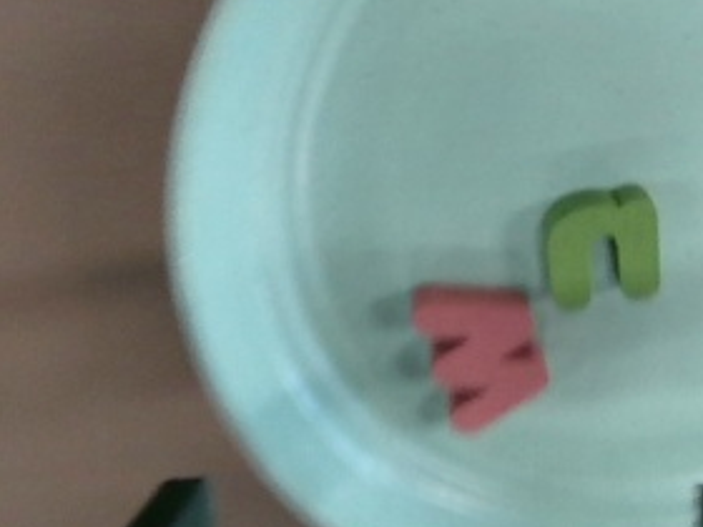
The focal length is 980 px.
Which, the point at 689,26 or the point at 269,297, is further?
the point at 269,297

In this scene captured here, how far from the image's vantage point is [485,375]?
21.0 centimetres

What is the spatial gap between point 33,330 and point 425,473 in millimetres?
89

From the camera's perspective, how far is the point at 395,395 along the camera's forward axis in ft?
0.708

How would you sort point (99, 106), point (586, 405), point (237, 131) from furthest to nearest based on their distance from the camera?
1. point (586, 405)
2. point (99, 106)
3. point (237, 131)

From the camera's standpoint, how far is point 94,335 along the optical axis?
22.1cm

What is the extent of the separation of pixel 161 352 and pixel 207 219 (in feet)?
0.173

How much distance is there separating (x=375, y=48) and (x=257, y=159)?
0.096 feet

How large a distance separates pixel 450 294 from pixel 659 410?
5.9 cm

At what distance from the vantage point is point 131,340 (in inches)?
8.73

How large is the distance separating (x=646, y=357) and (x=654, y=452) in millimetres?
26

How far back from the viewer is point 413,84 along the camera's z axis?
183 mm

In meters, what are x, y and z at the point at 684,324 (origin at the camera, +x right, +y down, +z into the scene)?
(0.073, 0.014, 0.208)

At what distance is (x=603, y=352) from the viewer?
212 mm

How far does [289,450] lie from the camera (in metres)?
0.206

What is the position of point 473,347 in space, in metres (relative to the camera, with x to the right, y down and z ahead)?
(0.026, 0.018, 0.206)

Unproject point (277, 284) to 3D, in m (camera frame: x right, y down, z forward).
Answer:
(-0.014, 0.004, 0.196)

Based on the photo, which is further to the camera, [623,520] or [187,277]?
[623,520]

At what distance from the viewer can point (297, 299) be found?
20.0cm

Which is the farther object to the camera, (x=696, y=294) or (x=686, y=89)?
(x=696, y=294)

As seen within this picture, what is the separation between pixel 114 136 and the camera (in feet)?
0.651

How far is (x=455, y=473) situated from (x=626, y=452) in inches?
1.58

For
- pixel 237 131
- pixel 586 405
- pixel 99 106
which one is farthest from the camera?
pixel 586 405
